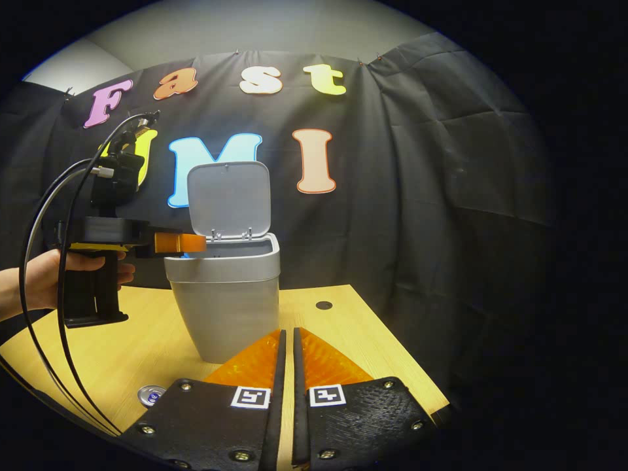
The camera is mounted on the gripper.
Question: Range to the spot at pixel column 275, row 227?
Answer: The spot at pixel column 275, row 227 sits about 76.1 cm away.

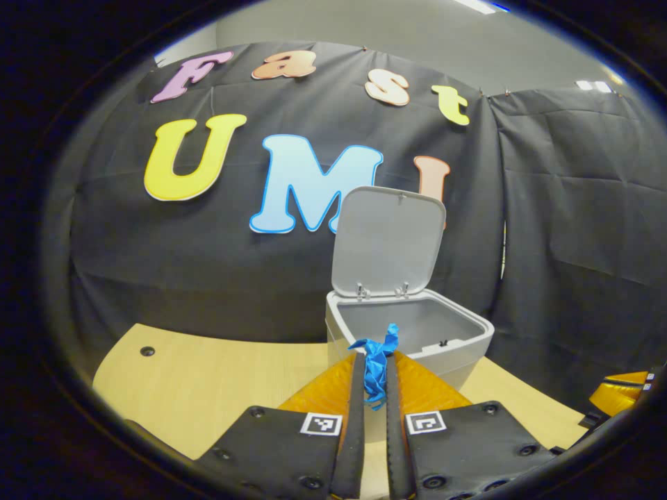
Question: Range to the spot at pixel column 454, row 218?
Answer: The spot at pixel column 454, row 218 sits about 82.2 cm away.

